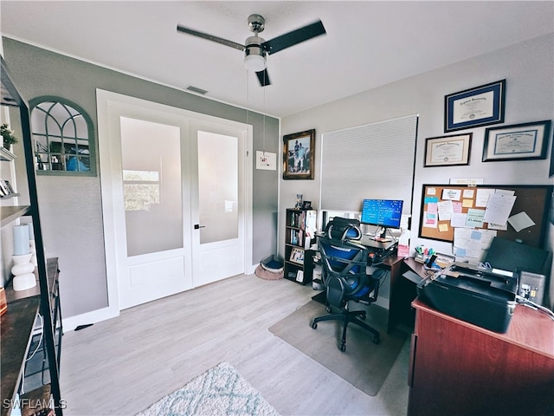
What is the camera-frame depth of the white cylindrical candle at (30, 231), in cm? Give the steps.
Edge pixels: (30, 222), (32, 240)
Real span across the line of sight ≈ 13.5 cm
Span in the image = √((32 − 30)² + (240 − 222)²) = 18 px
Focal length ≈ 220 px
Distance from the camera = focal length × real span ÷ span in the image = 220 × 13.5 ÷ 18 = 165.0 cm
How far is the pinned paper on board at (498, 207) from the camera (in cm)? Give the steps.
Edge pixels: (503, 194), (494, 224)
Real span across the line of sight ≈ 26.8 cm
Span in the image = √((503 − 494)² + (224 − 194)²) = 31 px
Distance from the camera = focal length × real span ÷ span in the image = 220 × 26.8 ÷ 31 = 190.2 cm
